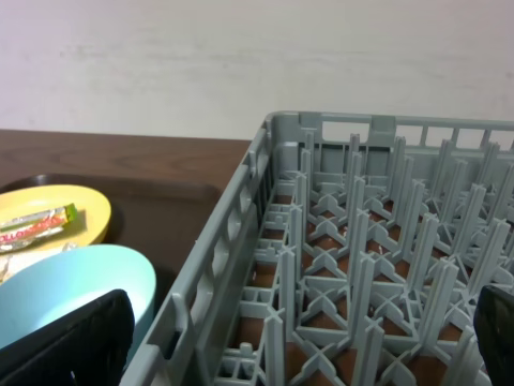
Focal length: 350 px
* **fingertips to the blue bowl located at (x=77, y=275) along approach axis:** 16 cm
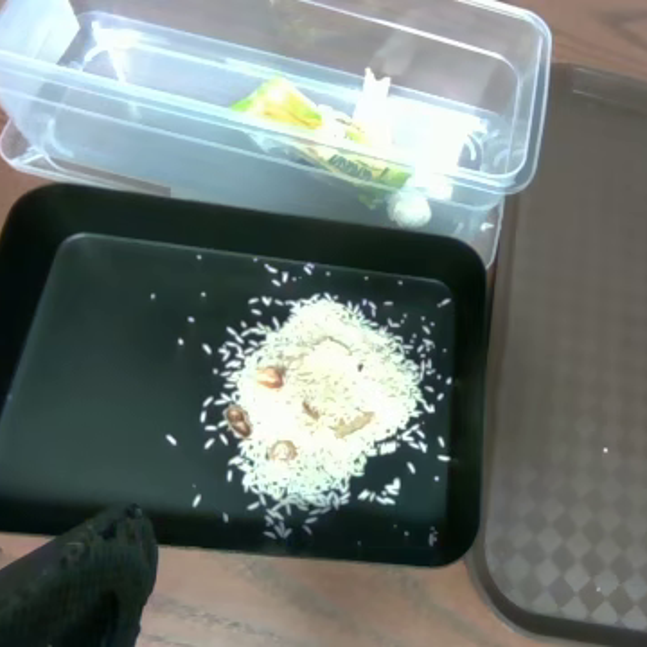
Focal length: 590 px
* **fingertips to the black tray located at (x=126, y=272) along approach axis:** 26 cm
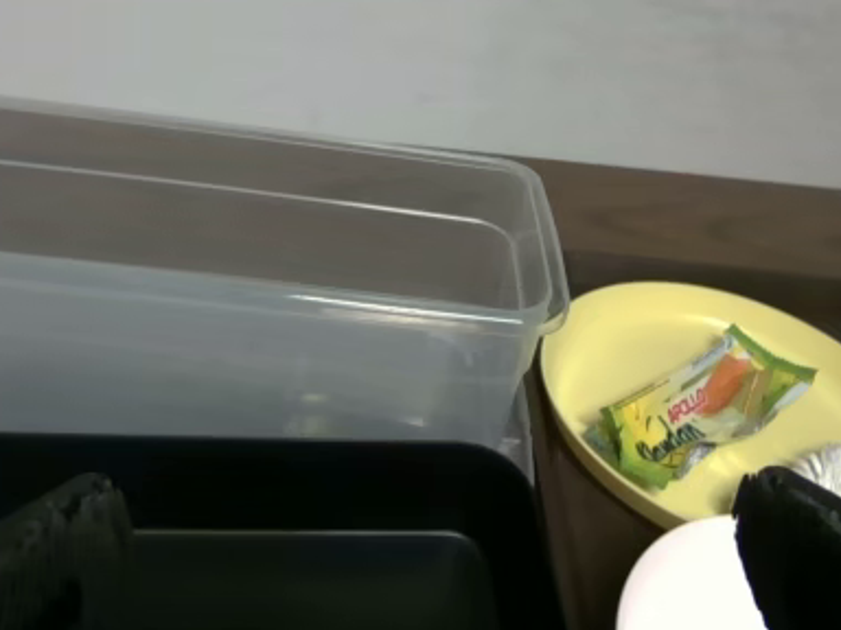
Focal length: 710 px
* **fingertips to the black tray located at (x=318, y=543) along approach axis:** 12 cm
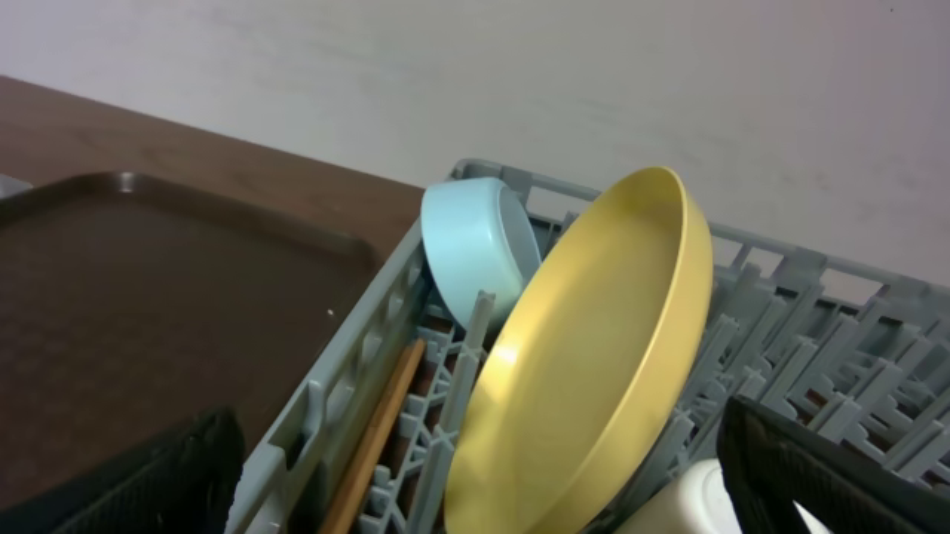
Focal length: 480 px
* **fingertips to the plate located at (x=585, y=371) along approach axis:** 13 cm
